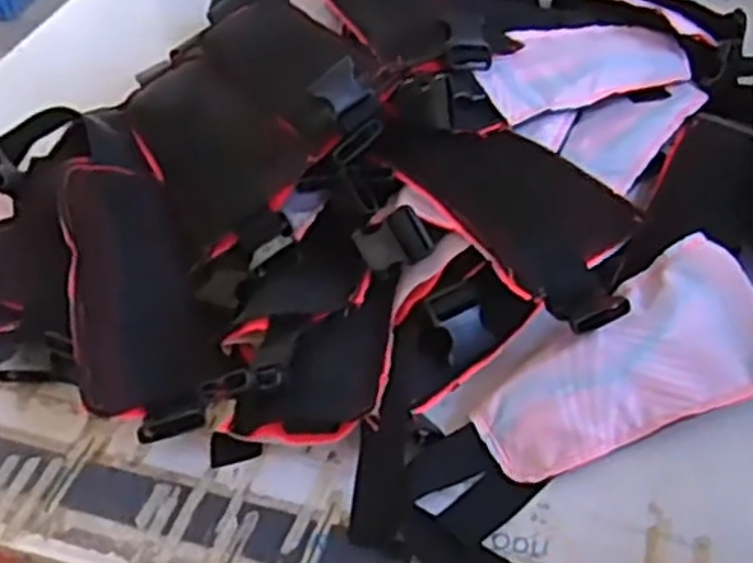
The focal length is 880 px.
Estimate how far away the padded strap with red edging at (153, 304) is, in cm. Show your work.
Opposite edges: (123, 168), (158, 409)
Real size ≈ 20.3 cm
Size in pixels = √((158 − 123)² + (409 − 168)²) = 244 px
Depth = focal length × real size ÷ size in pixels = 880 × 20.3 ÷ 244 = 73.2 cm
